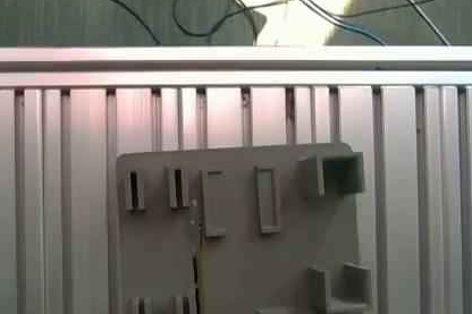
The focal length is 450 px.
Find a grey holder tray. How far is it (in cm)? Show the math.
Position in the image: (287, 286)
Endpoints: (122, 280), (365, 268)
Apparent size = √((365 − 122)² + (280 − 268)²) = 243 px
Real size ≈ 20.0 cm
Distance = focal length × real size / apparent size = 450 × 20.0 / 243 = 37.0 cm
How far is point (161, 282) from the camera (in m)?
0.386
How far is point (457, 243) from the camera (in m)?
0.402
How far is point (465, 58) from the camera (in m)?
0.402
